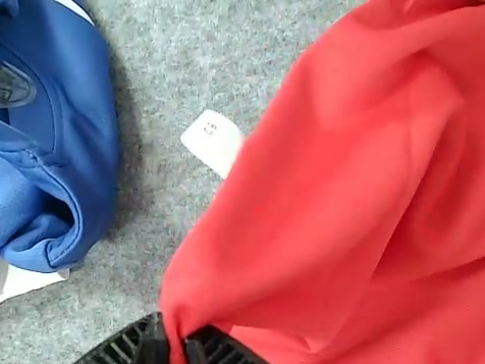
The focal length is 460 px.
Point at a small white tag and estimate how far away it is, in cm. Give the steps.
Location: (215, 137)
Edge pixels: (200, 159), (231, 121)
Size in the image = sqrt((231 - 200)^2 + (159 - 121)^2) = 49 px
Real size: about 2.2 cm
Distance = focal length * real size / size in the image = 460 * 2.2 / 49 = 20.7 cm
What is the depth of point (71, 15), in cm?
21.6
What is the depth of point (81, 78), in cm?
20.9
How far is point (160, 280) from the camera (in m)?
0.22
